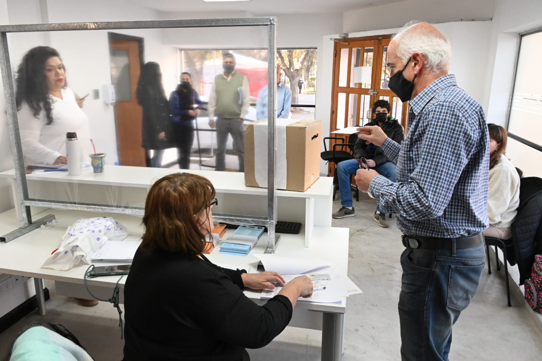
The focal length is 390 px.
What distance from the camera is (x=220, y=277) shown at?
111cm

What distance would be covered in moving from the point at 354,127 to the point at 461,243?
942 mm

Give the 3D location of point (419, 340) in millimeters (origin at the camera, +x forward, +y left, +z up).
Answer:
(1379, -519, -561)

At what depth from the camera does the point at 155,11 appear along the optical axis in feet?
21.2

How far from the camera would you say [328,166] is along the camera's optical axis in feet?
20.4

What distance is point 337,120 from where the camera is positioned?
19.7 ft

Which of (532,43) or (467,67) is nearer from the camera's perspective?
(532,43)

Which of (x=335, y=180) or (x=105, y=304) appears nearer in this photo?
(x=105, y=304)

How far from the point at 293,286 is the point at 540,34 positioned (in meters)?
3.33

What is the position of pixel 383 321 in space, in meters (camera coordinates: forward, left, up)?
(2.51, -0.72, -0.90)

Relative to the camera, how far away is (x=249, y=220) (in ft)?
6.15

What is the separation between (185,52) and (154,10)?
5.26 m

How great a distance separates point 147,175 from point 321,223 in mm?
953

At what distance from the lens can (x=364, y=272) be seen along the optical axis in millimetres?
3178

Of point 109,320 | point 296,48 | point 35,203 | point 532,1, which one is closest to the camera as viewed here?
point 35,203

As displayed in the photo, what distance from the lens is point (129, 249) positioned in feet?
5.92

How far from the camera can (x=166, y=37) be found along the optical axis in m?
1.81

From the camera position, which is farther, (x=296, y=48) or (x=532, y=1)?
(x=296, y=48)

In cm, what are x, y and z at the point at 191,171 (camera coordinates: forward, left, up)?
(197, 40, 4)

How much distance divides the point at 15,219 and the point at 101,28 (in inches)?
48.1

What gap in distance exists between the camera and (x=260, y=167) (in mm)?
1809

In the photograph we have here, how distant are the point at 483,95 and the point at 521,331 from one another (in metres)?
2.83

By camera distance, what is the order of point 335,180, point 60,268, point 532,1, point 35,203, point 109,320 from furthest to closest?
point 335,180, point 532,1, point 109,320, point 35,203, point 60,268
